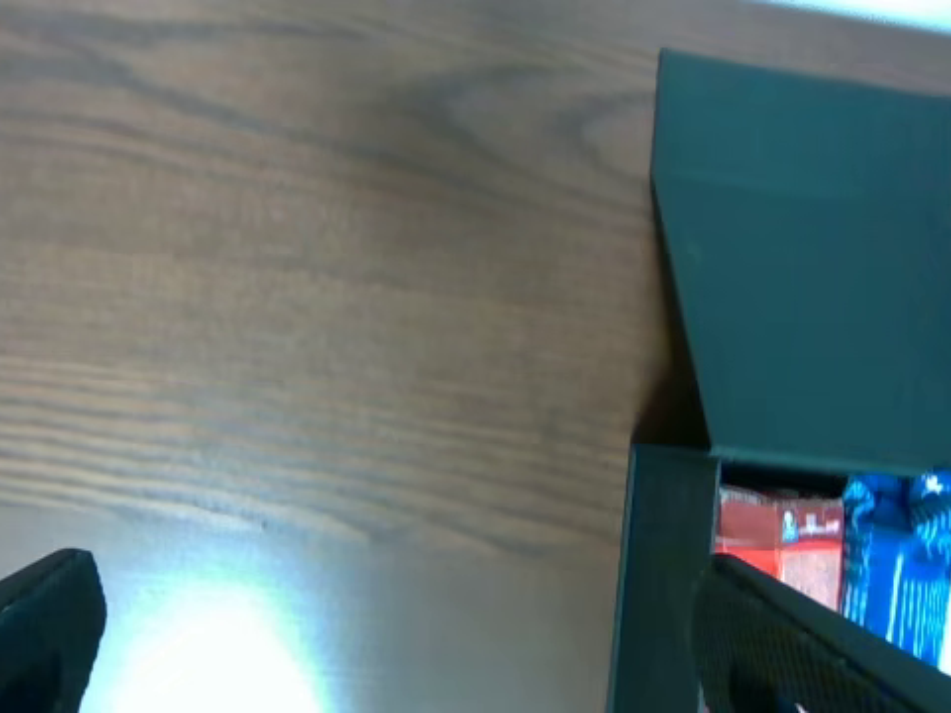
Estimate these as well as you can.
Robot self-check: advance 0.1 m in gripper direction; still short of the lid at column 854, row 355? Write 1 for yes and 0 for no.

1

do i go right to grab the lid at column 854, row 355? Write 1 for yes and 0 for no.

1

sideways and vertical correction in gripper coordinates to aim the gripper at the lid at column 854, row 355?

right by 0.243 m and down by 0.074 m

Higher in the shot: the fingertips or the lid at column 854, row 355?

the lid at column 854, row 355

